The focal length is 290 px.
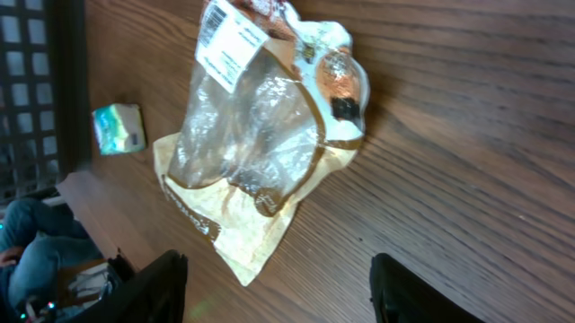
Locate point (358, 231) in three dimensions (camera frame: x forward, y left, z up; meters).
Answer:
(0.182, -0.046, -0.044)

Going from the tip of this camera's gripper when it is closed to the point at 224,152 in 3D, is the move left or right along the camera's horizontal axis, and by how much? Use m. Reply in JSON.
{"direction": "left", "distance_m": 0.041}

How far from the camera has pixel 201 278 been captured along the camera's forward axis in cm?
31.4

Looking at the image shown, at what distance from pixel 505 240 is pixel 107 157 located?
45.5cm

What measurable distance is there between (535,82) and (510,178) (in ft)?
0.136

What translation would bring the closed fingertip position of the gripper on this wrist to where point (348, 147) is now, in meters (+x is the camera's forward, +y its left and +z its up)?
(0.066, -0.035, 0.042)

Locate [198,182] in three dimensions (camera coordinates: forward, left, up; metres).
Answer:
(0.215, 0.064, -0.016)

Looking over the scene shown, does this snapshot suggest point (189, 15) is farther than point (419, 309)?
Yes

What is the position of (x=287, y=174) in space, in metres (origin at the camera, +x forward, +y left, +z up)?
(0.186, -0.001, -0.009)

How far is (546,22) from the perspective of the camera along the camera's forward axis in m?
0.112

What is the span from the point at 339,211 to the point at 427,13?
11.9 cm

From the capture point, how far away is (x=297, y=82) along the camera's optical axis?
16.1cm

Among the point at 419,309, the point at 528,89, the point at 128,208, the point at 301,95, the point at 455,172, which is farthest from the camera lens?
the point at 128,208

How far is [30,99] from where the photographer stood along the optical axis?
355 millimetres

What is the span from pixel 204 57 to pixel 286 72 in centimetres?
5.8

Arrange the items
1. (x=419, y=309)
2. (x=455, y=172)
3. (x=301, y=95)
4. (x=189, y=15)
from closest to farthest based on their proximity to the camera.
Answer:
(x=419, y=309) < (x=455, y=172) < (x=301, y=95) < (x=189, y=15)

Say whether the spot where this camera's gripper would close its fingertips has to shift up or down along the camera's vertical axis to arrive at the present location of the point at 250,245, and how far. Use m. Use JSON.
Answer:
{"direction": "down", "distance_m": 0.031}

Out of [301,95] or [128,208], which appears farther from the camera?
[128,208]

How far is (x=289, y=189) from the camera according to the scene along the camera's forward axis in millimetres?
190

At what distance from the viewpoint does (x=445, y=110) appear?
0.458ft

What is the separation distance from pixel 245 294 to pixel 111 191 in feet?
0.932

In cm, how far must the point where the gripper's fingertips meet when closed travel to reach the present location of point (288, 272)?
14.3

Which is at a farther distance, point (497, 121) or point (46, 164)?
point (46, 164)

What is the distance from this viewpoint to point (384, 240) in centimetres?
17.2

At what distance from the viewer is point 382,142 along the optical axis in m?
0.162

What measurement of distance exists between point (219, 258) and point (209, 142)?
13.6 centimetres

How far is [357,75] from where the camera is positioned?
5.80 inches
